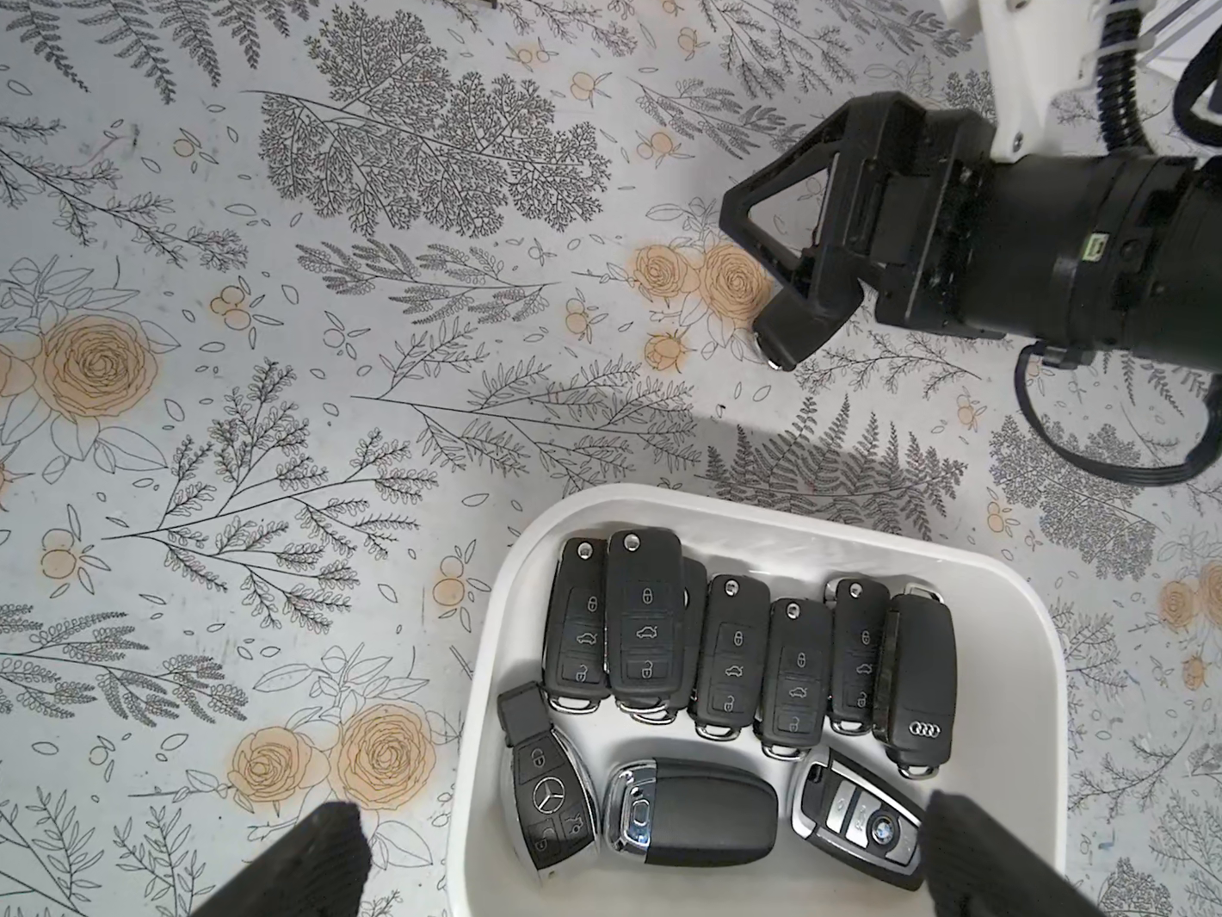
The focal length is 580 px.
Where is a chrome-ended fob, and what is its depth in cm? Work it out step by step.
Location: (688, 814)
Opposite edges: (604, 808), (777, 818)
Span in pixels = √((777 - 604)² + (818 - 808)²) = 173 px
Actual span ≈ 7.9 cm
Distance from the camera = focal length · actual span / span in pixels = 580 · 7.9 / 173 = 26.5 cm
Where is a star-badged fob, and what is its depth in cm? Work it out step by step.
Location: (546, 778)
Opposite edges: (505, 787), (581, 763)
Span in pixels = √((581 - 505)² + (787 - 763)²) = 80 px
Actual span ≈ 3.1 cm
Distance from the camera = focal length · actual span / span in pixels = 580 · 3.1 / 80 = 22.5 cm
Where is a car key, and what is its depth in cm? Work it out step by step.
Location: (735, 616)
Opposite edges: (701, 655), (765, 662)
Span in pixels = √((765 - 701)² + (662 - 655)²) = 64 px
Actual span ≈ 3.1 cm
Distance from the camera = focal length · actual span / span in pixels = 580 · 3.1 / 64 = 28.1 cm
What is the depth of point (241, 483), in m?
0.237
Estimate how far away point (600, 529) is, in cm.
25.7
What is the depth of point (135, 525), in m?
0.225
